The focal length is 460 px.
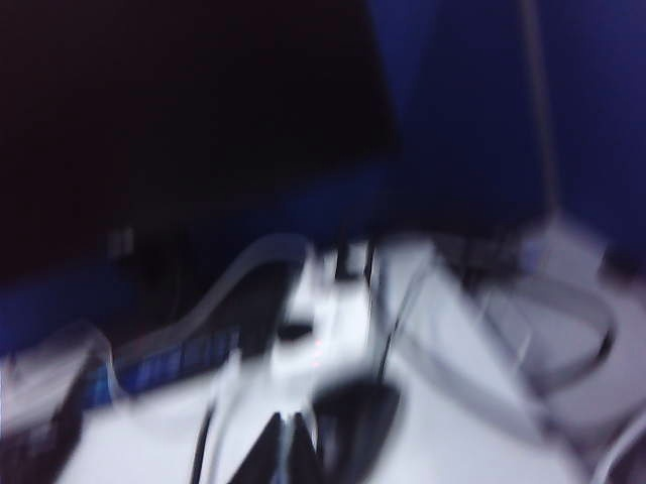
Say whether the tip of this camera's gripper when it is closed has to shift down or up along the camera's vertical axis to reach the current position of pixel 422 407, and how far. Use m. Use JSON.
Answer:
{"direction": "down", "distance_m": 0.098}

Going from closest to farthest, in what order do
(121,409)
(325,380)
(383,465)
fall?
1. (383,465)
2. (325,380)
3. (121,409)

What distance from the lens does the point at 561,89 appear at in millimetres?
565

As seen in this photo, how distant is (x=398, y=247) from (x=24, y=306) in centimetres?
53.9

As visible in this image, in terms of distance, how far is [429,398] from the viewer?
377 millimetres

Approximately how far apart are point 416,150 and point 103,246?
0.42 metres

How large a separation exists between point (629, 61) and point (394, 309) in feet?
1.09

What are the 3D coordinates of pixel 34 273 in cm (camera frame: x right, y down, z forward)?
(-32.3, 3.7, 50.7)

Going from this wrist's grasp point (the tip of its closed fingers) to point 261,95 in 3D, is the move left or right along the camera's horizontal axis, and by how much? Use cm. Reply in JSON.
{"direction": "left", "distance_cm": 5.7}

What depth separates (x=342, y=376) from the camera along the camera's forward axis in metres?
0.40

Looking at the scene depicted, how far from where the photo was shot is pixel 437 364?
0.41 meters

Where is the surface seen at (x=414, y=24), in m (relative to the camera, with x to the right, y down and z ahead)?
(0.108, -0.273, 0.583)

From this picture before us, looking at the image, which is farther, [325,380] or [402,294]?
[402,294]

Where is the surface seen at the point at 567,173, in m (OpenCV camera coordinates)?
(0.315, -0.088, 0.608)

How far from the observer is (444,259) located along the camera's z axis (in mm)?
599

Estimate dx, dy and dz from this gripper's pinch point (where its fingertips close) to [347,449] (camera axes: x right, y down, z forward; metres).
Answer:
(0.022, 0.104, 0.217)

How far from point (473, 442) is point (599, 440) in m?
0.09

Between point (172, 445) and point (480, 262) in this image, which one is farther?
point (480, 262)

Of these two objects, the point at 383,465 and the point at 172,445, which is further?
the point at 172,445

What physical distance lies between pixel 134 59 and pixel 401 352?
14.68 inches

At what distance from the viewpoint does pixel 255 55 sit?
0.44 meters

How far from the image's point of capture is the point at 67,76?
428 mm

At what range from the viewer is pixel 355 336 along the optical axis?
435mm

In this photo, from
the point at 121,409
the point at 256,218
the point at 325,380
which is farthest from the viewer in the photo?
the point at 256,218

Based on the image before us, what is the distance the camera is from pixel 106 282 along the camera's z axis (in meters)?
0.65

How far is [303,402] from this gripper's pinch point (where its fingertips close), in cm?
33.8

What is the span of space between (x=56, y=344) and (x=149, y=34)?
19.42 inches
